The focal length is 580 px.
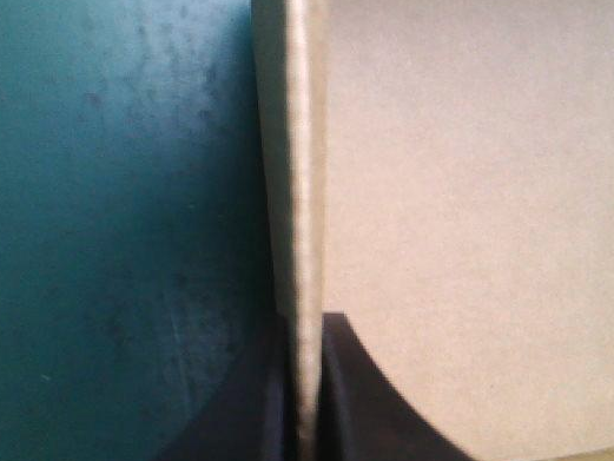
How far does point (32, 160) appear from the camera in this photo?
0.182m

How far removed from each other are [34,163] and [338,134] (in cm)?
9.6

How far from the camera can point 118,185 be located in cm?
18.9

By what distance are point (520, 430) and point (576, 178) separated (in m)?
0.095

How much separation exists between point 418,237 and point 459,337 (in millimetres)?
41

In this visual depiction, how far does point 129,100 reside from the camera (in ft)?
0.608

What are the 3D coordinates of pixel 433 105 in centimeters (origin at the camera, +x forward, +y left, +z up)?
(18.5, -4.0, 4.0)

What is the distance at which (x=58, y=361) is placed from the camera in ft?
0.639

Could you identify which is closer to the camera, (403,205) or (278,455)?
(278,455)

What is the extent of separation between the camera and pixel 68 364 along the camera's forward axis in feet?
0.643

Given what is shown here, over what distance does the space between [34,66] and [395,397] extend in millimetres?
153

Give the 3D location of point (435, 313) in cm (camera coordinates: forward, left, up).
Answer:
(20.6, -4.5, -2.9)

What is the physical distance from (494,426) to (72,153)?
176mm

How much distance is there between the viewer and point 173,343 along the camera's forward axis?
20.2 cm

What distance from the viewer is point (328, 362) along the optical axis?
0.314 ft

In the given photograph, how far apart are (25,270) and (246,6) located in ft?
0.366

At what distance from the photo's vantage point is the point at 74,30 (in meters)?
0.179

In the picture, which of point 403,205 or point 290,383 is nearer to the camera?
point 290,383

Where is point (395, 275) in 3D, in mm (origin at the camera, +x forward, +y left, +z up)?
(200, -30, -15)

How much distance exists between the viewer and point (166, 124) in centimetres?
18.9

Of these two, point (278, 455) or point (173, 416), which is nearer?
point (278, 455)
